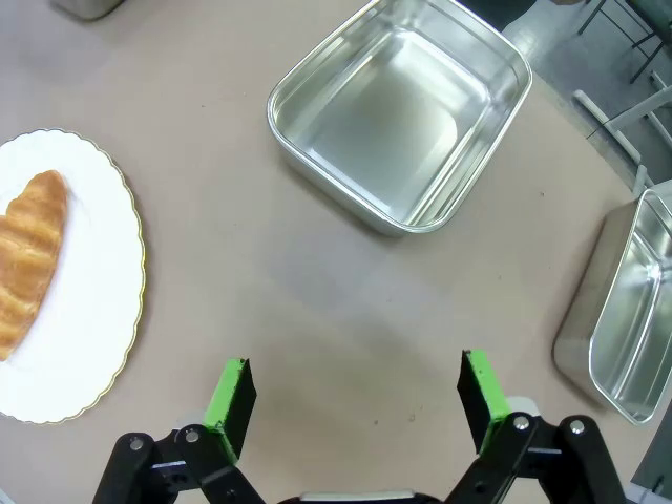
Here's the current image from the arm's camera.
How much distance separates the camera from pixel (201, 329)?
Roughly 9.4 inches from the viewpoint.
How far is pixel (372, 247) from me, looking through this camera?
Roughly 10.3 inches from the viewpoint.
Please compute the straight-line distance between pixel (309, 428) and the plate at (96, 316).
Somewhere around 6.5 inches.
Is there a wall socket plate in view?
no
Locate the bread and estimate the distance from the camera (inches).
(26, 264), 7.6 inches
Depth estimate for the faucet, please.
I don't see any faucet in this image.
